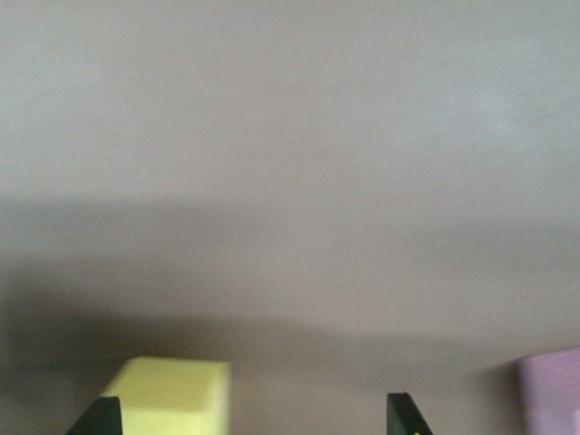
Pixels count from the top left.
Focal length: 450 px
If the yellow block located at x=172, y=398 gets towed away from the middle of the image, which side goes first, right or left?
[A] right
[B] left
B
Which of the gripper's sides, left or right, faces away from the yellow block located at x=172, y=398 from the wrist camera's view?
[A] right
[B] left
A
